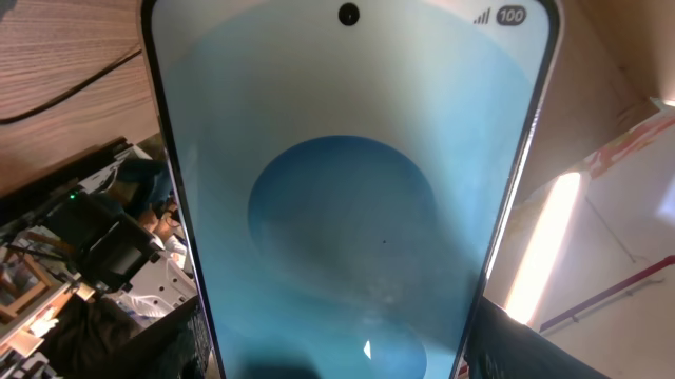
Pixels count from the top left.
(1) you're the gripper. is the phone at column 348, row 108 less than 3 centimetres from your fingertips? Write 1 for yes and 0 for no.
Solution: 0
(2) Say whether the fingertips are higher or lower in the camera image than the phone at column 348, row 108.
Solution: lower
